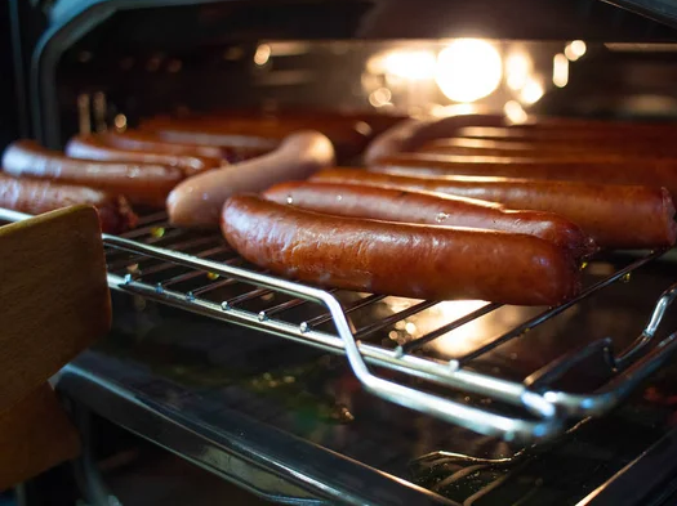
6.5 cm wide hole, the oven light bulb @ (468, 70) pass or not Yes.
Please, the length of the glistening sausage skin @ (555, 197) (cm)? 15.6
The glistening sausage skin @ (555, 197) and the metal rack bar @ (557, 309): which one is nearer to the camera? metal rack bar
How far is the oven light bulb @ (468, 70) from where the picture was taken (cm)? 87.3
Depth to the browned sausage @ (676, 178), please. (Unit: cm) 55.6
